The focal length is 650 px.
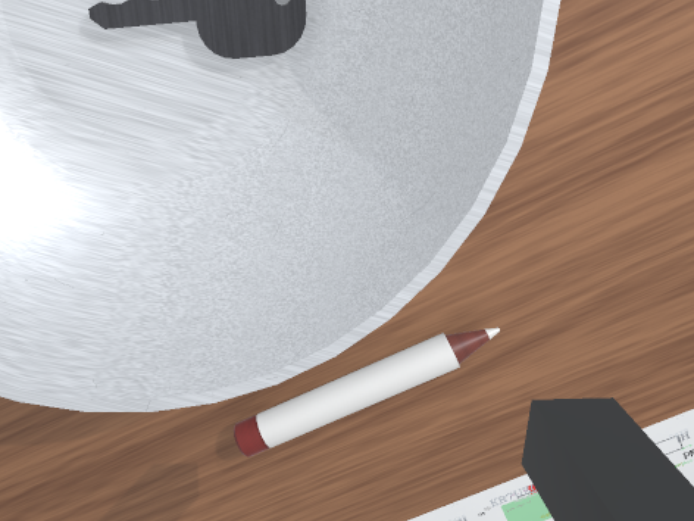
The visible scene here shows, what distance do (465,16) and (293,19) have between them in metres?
0.042

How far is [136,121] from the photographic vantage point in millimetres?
164

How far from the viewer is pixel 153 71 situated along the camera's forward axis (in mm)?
160

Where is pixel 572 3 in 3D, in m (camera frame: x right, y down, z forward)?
(0.056, -0.065, 0.173)

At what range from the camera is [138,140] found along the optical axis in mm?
166

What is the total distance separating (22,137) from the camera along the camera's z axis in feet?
0.522

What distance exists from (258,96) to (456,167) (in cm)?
5.8

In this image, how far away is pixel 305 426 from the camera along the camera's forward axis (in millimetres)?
199

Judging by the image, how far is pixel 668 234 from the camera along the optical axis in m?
0.203

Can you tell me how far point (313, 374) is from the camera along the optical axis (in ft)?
0.675

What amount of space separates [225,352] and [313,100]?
0.066 m

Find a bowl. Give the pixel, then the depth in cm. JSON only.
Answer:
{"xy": [88, 150], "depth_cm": 16.4}

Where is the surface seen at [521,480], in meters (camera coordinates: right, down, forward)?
(0.266, 0.341, 1.059)

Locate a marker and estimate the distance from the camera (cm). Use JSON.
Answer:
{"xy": [358, 390], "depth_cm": 19.8}

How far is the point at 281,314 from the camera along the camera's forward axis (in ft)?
0.494
